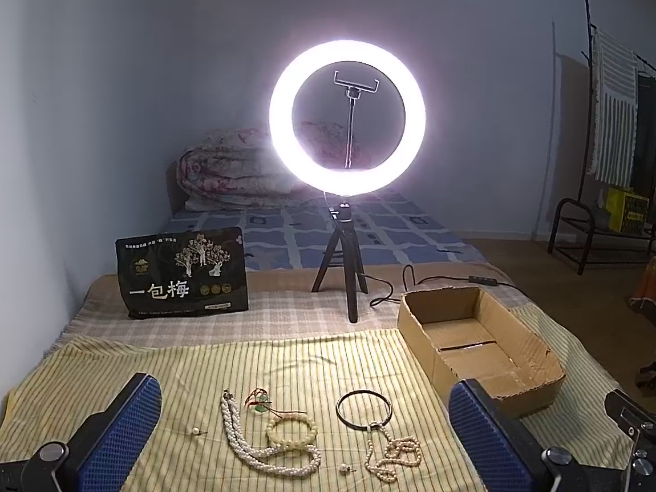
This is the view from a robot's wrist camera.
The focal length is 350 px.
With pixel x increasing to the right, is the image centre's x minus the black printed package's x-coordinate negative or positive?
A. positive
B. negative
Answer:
A. positive
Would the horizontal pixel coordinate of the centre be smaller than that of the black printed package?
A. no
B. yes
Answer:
A. no
